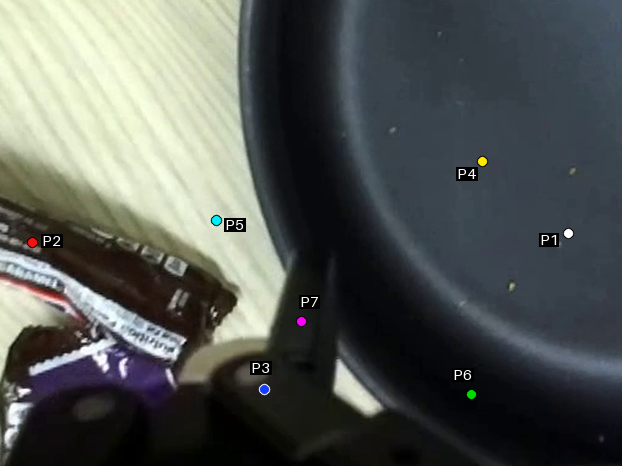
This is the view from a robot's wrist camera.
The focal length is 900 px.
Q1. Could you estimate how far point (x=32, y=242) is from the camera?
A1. 28 cm

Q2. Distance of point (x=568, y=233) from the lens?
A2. 31 cm

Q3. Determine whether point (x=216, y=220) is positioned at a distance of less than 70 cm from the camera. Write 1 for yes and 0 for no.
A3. 1

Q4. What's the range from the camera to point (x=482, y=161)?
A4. 30 cm

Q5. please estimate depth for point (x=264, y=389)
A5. 11 cm

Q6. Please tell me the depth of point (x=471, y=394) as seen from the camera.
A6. 29 cm

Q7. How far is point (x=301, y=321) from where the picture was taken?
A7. 13 cm

